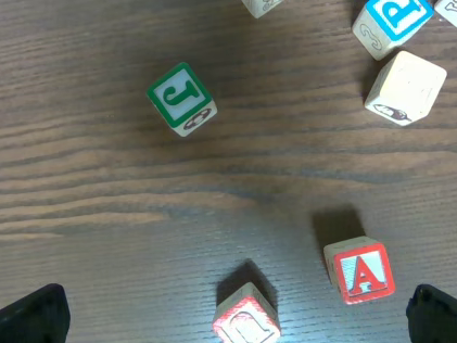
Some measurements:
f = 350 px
<question>Tell me how far the end effector's fingertips are from the red block at 246,321. Give it in m. Roughly is fine. Reply in plain English.</question>
<answer>Straight-line range from the fingertips to the red block at 246,321: 0.11 m.</answer>
